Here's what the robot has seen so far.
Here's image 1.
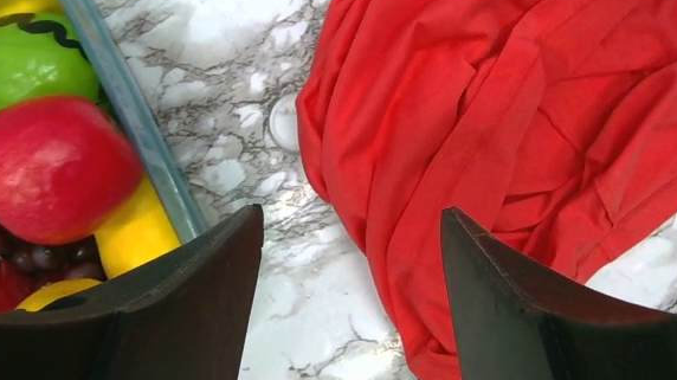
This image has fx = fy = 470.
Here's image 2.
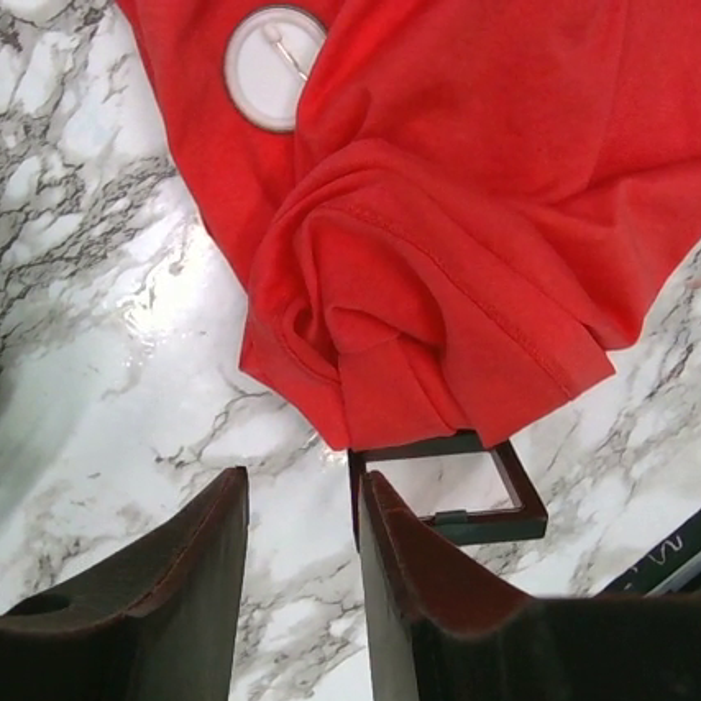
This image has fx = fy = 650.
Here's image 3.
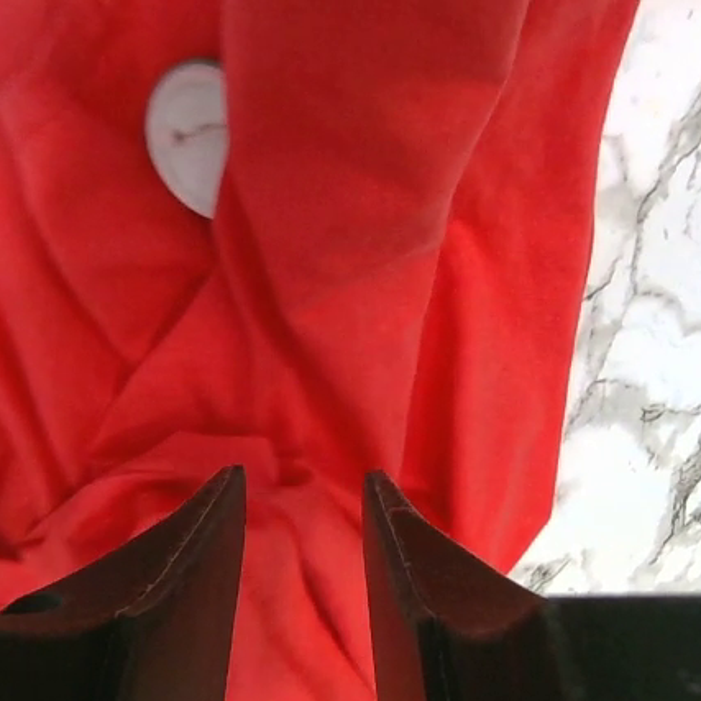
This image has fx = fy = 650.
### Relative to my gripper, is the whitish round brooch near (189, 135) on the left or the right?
Left.

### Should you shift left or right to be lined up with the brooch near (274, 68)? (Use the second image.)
Left.

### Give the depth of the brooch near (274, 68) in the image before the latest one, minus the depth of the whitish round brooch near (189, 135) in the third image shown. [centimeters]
5.5 centimeters.

